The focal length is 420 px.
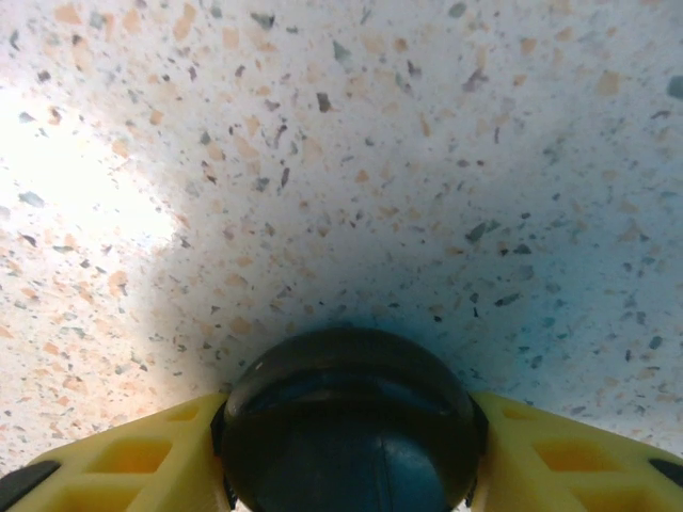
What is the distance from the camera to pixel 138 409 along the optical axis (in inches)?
3.66

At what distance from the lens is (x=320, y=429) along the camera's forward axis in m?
0.068

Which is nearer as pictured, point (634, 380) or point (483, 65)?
point (483, 65)

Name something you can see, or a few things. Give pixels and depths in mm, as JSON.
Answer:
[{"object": "round black charging case", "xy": [347, 421], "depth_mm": 67}]

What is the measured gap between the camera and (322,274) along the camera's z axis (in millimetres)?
78

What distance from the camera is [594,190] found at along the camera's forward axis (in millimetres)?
71

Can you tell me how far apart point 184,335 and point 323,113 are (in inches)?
2.02

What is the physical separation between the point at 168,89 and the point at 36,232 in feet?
0.119

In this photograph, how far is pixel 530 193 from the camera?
71mm

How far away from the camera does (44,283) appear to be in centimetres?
7.8

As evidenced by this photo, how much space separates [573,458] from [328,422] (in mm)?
42

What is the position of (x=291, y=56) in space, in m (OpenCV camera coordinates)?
(-0.008, -0.030, 0.061)

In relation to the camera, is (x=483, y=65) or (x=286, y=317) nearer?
(x=483, y=65)

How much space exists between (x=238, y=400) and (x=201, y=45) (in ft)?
0.188

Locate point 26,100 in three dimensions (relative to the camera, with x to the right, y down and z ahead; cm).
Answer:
(-4.9, -2.4, 6.3)

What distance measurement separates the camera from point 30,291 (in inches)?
3.10

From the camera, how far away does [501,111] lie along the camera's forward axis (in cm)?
6.5

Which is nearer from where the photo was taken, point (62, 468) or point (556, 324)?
point (62, 468)
